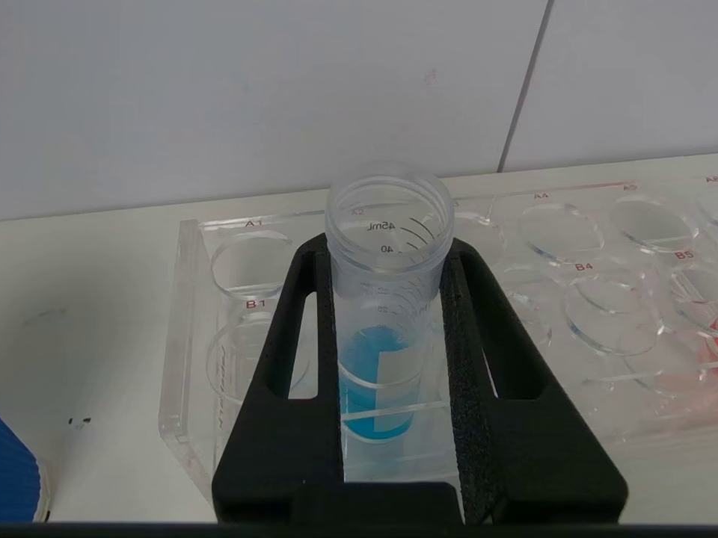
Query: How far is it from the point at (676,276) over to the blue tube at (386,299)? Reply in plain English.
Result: Going straight from the point at (676,276) to the blue tube at (386,299) covers 12.7 centimetres.
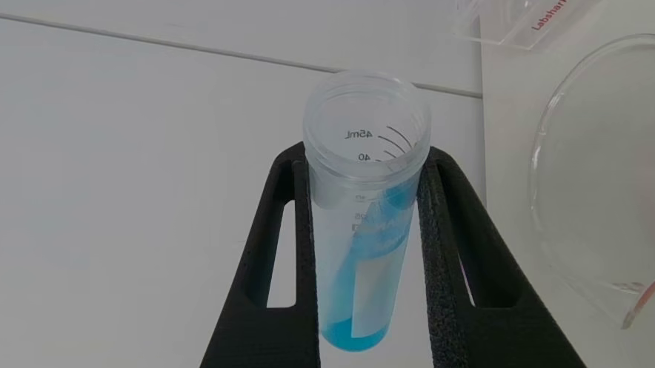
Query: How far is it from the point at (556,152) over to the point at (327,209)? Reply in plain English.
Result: Going straight from the point at (556,152) to the point at (327,209) covers 28.7 centimetres.
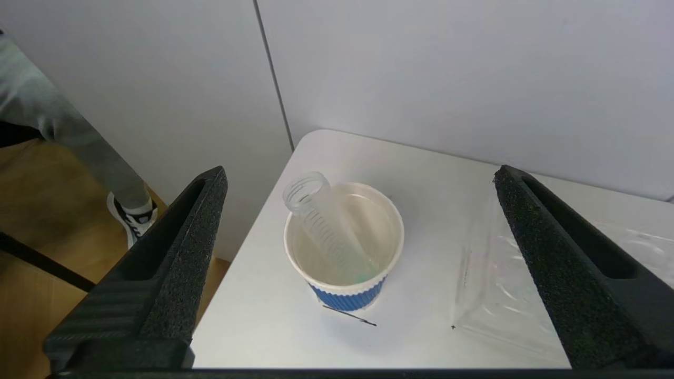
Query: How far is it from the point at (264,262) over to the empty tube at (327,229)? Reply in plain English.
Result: Going straight from the point at (264,262) to the empty tube at (327,229) covers 10.4 centimetres.
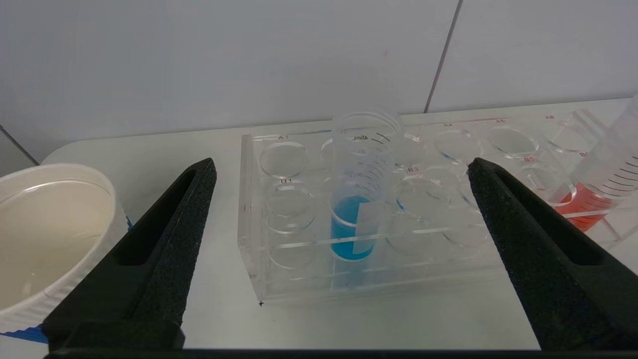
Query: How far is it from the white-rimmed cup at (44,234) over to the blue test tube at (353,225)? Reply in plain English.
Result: Going straight from the white-rimmed cup at (44,234) to the blue test tube at (353,225) covers 17.3 centimetres.
